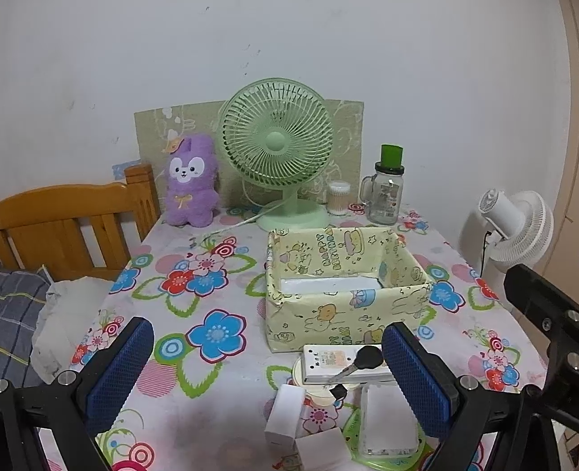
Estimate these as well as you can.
What's the spatial distance between the point at <54, 130> and the point at <175, 339>? Use cm.
=> 72.8
Please report the distance between the lens and the point at <135, 179>. Use cm.
=> 62.3
Can you tell me whether the point at <195, 122> or the point at <175, 339> is closer to the camera?
=> point at <175, 339>
Need depth of the point at <179, 20> from the camera. Use cm.
=> 48.3
What distance is the point at <54, 130> from the camera at? Use cm.
=> 54.3
The point at <287, 202> is how far from the camera? Use cm.
=> 62.7
Say the depth of the point at <349, 122>. Use cm.
=> 66.5
